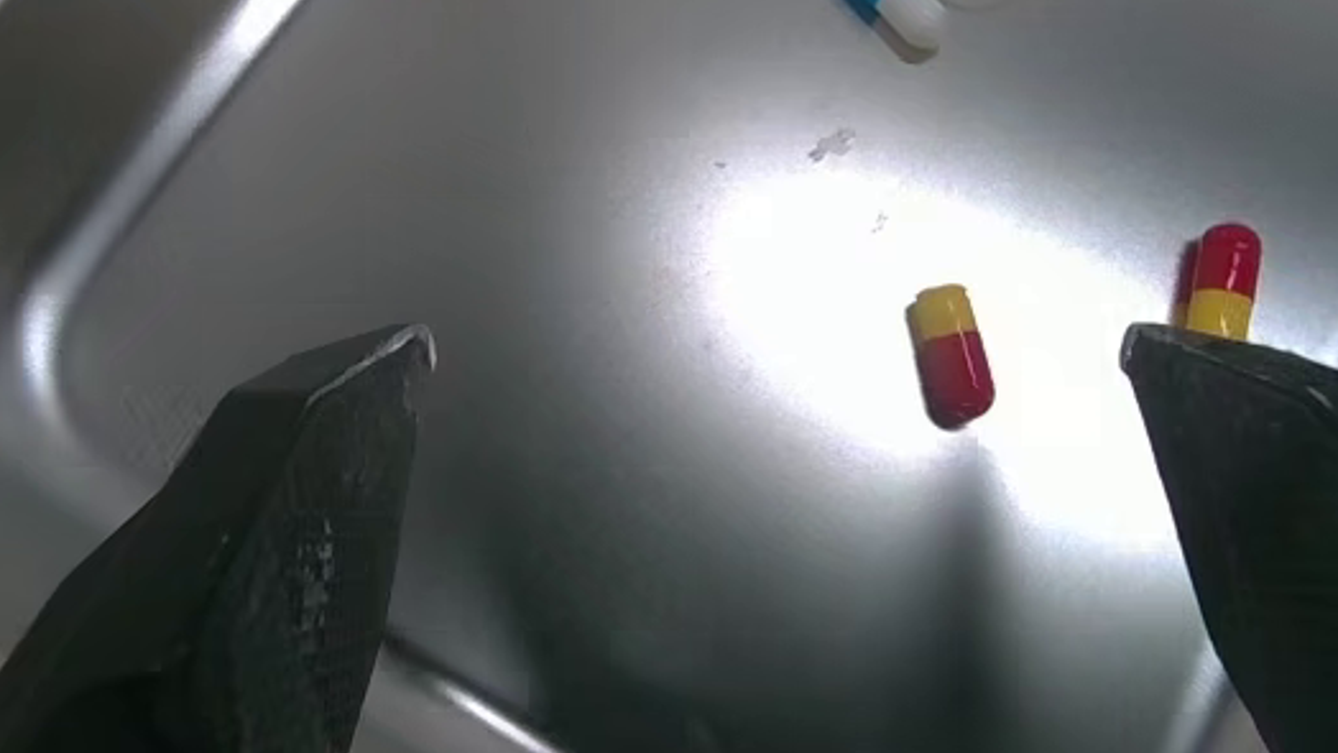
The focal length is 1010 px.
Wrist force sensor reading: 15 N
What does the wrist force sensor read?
The wrist force sensor reads 15 N.
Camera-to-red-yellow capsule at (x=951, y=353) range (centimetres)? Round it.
around 13 cm
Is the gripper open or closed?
It is open.
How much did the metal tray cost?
I can't tell the tray's price from a photo.
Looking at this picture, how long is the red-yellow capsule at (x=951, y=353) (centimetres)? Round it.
around 2 cm
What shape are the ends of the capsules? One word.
Rounded
